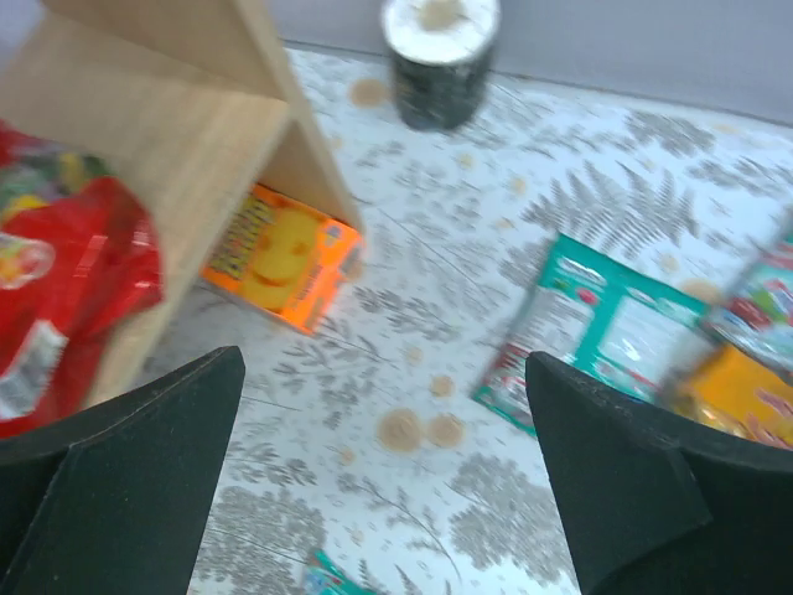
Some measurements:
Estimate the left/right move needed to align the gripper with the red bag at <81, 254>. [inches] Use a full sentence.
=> The lateral offset of the red bag at <81, 254> from the gripper fingertips is 5.2 inches left.
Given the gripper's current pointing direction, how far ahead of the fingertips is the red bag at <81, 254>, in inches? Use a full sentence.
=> The remaining forward travel before the fingers are even with the red bag at <81, 254> is 2.7 inches.
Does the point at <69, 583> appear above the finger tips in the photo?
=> No.
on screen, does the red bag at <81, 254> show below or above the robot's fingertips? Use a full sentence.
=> In the picture, the red bag at <81, 254> is above the robot's fingertips.
